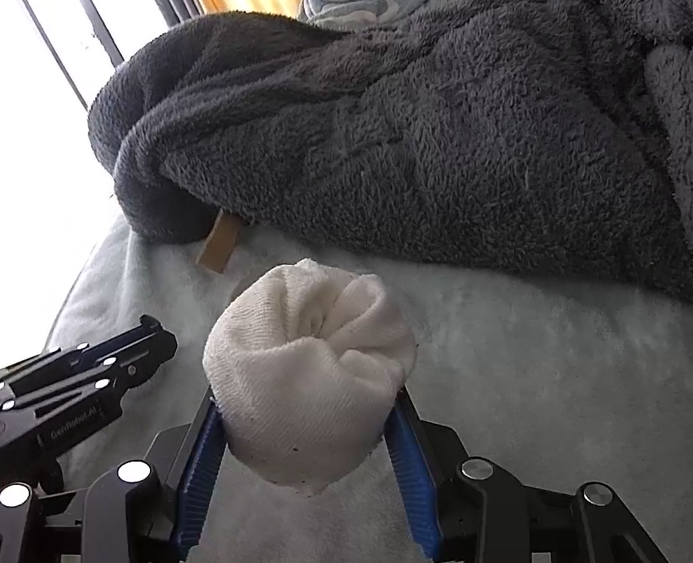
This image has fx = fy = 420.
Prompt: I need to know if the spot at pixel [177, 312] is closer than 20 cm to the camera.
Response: no

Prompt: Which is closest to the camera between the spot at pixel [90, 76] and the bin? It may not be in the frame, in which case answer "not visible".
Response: not visible

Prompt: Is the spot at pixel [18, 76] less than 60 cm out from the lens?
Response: no

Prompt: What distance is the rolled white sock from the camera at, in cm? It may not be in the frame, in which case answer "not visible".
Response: 10.5 cm

